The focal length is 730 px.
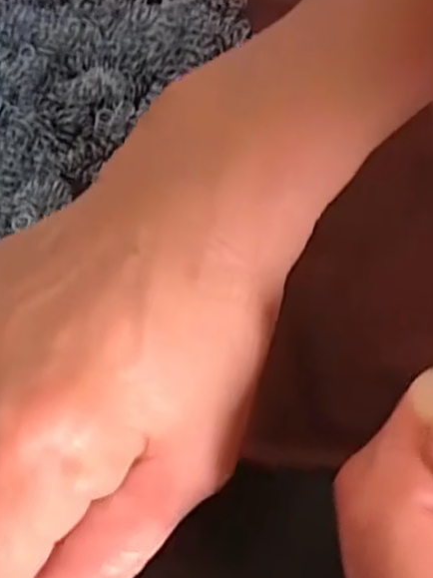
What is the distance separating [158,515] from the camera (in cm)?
17.1

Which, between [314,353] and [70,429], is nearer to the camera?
[70,429]

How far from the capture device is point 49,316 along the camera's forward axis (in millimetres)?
154

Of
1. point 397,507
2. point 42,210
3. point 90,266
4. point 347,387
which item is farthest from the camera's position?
point 42,210

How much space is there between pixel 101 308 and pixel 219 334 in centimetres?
2.8

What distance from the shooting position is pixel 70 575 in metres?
0.174

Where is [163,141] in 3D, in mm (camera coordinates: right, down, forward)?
(-14, -38, 182)

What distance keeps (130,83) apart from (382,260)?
12.3cm

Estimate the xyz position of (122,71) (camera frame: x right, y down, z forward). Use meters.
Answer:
(-0.039, -0.090, 0.291)

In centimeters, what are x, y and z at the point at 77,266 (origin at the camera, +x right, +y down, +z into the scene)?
(-3.1, -0.5, 16.3)

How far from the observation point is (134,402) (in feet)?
0.496

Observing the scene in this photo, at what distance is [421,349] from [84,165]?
14.1 centimetres

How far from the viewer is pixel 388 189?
0.267m

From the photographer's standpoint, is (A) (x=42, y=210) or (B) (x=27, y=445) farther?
(A) (x=42, y=210)

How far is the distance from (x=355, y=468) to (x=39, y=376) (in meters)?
0.070

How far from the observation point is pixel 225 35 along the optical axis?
0.992 feet

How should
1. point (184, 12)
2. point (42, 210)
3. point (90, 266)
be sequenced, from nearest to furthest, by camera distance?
1. point (90, 266)
2. point (42, 210)
3. point (184, 12)

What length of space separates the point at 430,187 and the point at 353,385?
82 mm

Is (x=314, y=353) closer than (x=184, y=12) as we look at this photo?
Yes

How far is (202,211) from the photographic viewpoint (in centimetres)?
17.1

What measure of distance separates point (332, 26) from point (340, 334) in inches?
4.01

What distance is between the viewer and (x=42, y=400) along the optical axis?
141 millimetres

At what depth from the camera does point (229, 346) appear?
167 mm
